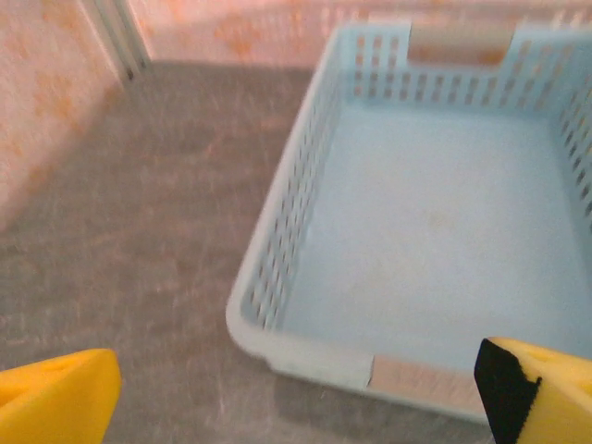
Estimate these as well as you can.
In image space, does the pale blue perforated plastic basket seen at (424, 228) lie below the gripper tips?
No
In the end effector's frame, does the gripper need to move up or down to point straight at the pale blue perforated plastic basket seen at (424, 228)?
Down
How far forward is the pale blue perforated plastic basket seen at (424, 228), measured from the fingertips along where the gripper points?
17.8 cm
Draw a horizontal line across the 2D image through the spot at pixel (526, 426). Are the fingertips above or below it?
Above
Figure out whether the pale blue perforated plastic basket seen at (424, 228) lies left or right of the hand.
Right
